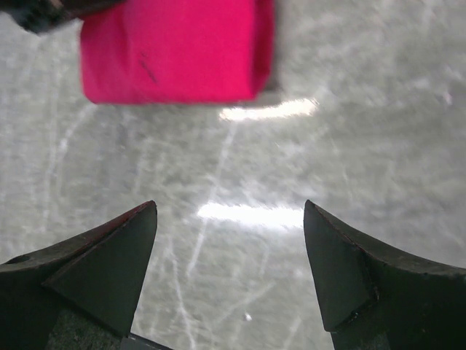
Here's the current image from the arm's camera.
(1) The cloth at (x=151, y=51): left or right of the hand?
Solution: Left
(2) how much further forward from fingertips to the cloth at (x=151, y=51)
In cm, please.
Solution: 18.4 cm
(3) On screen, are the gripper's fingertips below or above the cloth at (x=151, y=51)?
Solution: Below
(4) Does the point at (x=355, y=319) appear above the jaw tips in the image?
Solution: No
